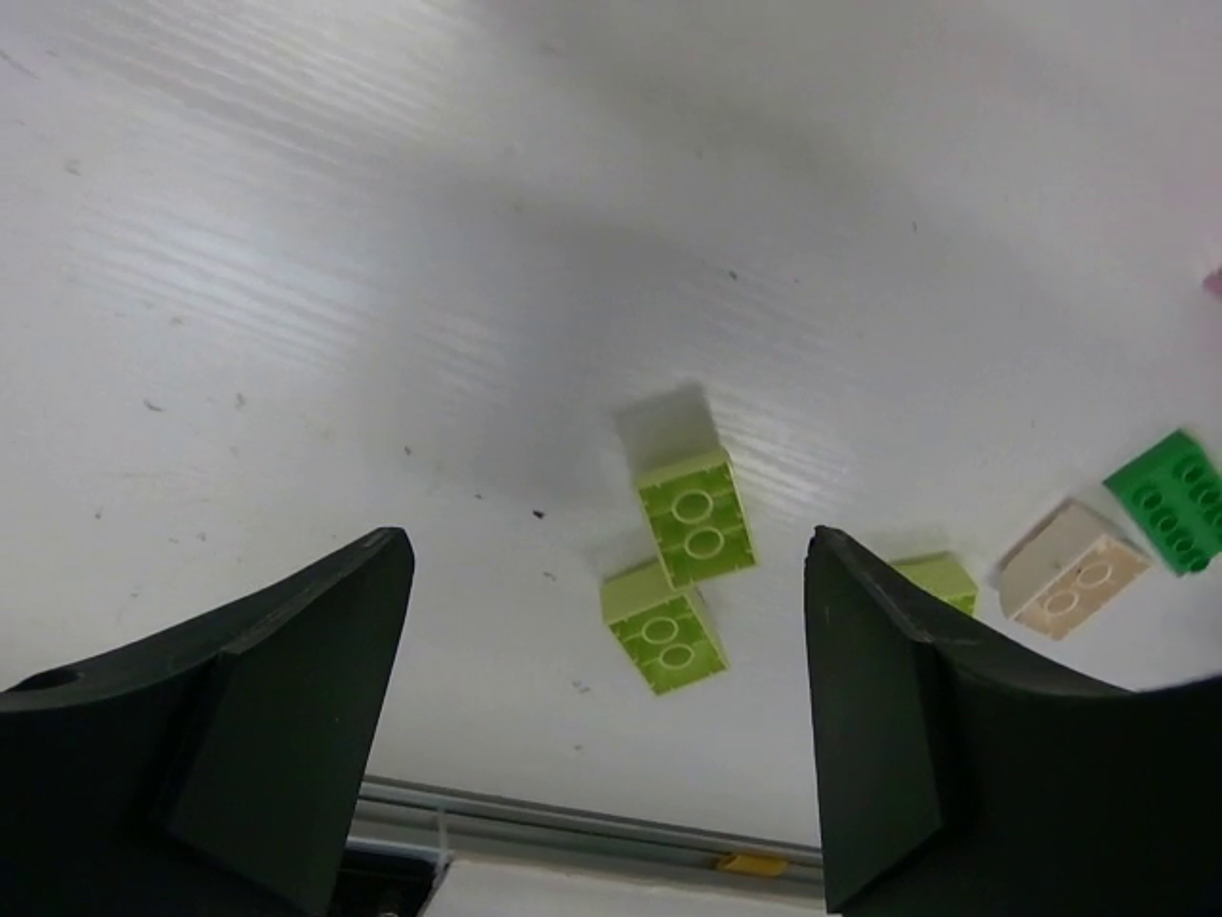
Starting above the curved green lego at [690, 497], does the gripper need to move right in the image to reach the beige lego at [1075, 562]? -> yes
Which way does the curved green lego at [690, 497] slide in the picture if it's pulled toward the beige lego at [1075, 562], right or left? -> right
